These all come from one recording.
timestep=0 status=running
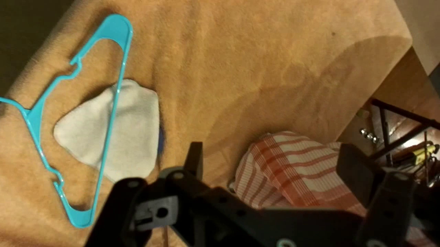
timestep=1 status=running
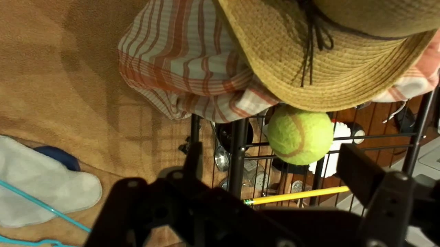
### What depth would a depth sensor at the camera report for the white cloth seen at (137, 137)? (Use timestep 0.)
around 47cm

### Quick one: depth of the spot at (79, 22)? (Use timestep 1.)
around 45cm

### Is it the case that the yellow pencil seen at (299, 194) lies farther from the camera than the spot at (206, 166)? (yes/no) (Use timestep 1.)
no

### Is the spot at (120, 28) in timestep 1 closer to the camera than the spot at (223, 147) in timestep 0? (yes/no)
yes

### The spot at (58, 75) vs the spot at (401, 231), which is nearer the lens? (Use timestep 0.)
the spot at (401, 231)

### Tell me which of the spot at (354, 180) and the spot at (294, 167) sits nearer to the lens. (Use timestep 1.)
the spot at (354, 180)

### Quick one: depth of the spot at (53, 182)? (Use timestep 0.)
around 48cm

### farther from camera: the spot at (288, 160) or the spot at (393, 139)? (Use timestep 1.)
the spot at (393, 139)

